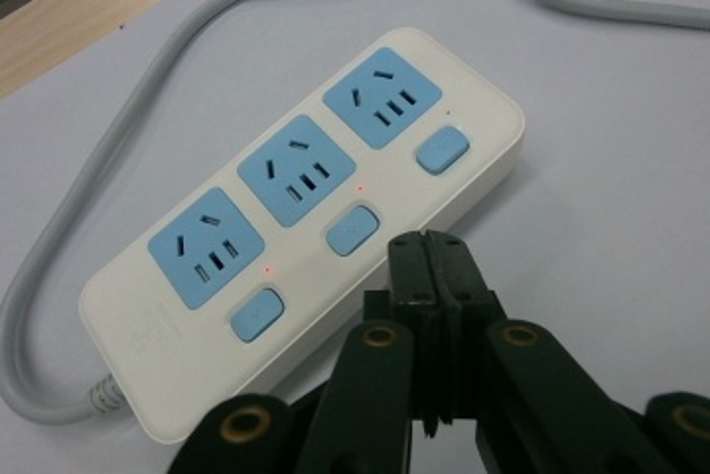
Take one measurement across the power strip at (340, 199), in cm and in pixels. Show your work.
Real size ~ 16.5 cm
Opposite edges: (120, 384), (484, 79)
Size in pixels = sqrt((484 - 120)**2 + (384 - 79)**2) = 475 px
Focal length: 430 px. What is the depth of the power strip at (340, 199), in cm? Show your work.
Distance = focal length * real size / size in pixels = 430 * 16.5 / 475 = 14.9 cm
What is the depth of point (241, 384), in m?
0.136
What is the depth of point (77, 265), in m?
0.192
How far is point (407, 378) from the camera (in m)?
0.062
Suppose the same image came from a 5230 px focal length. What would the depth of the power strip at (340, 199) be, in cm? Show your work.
Distance = focal length * real size / size in pixels = 5230 * 16.5 / 475 = 181.7 cm
